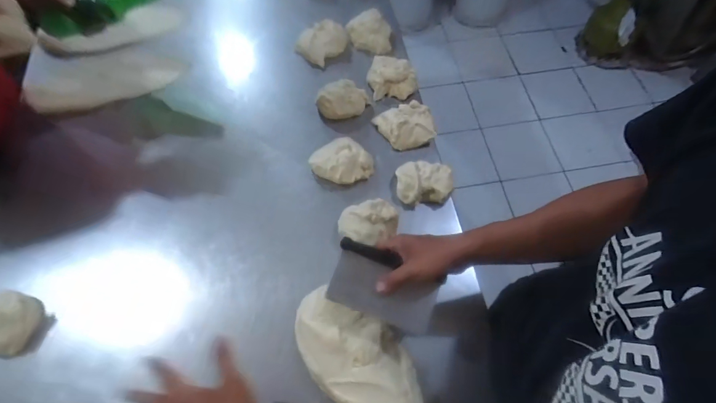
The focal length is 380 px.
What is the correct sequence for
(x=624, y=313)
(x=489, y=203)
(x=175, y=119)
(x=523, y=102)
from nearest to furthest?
1. (x=624, y=313)
2. (x=175, y=119)
3. (x=489, y=203)
4. (x=523, y=102)

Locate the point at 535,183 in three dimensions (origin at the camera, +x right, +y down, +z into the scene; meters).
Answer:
(0.830, -0.085, 1.763)

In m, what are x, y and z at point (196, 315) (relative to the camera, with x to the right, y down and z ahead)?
(-0.275, 0.194, 0.660)

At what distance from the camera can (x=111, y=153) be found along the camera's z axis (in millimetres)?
841

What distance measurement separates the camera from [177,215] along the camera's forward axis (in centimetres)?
75.3

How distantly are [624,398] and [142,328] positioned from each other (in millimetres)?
683

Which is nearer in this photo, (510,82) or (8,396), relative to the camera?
(8,396)

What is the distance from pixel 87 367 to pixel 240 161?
44.0 centimetres

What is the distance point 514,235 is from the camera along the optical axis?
0.488 meters

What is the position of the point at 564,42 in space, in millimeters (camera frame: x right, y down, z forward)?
(1214, -936, 2212)

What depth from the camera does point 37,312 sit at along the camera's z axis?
0.644 m

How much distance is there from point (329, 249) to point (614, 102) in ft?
6.314

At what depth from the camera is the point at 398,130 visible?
76.4 cm

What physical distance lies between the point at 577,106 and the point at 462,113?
59.2 cm

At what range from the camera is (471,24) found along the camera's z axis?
2138 millimetres

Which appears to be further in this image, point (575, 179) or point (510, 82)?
point (510, 82)

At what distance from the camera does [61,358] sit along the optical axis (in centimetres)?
64.0

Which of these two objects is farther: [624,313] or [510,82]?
[510,82]

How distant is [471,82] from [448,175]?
151.4 cm

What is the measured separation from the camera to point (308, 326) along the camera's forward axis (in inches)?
22.87

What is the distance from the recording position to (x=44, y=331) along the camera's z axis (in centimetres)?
65.4

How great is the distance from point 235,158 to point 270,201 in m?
0.125

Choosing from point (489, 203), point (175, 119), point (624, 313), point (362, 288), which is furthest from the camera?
point (489, 203)
